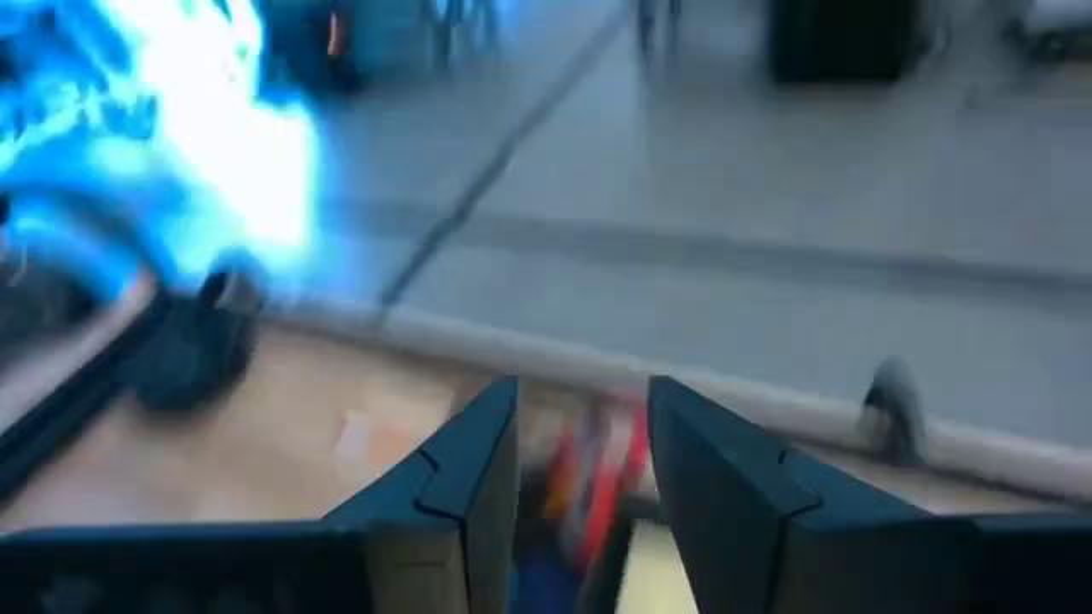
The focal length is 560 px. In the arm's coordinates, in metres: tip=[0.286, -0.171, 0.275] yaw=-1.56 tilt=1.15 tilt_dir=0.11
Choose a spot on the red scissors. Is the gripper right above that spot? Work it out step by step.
Red scissors: pixel (608, 459)
Going straight down, the gripper lands: below the image
Error right in the image: about -0.025 m
Error up in the image: about 0.147 m
Image right, in the arm's axes = (cos(yaw), sin(yaw)) = (cos(-1.56), sin(-1.56)) = (0.011, -1.000)
Image up, in the arm's axes = (-sin(yaw), cos(yaw)) = (1.000, 0.011)
Move = error right * image right + error up * image up = -0.025 * (0.011, -1.000) + 0.147 * (1.000, 0.011) = (0.147, 0.027) m
Goal = tip + move = (0.286, -0.171) + (0.147, 0.027) = (0.433, -0.144) m
Length of the move = sqrt(0.147^2 + 0.027^2) = 0.149 m
Lined up (within 0.02 m)? 0.149 >= 0.02, so no
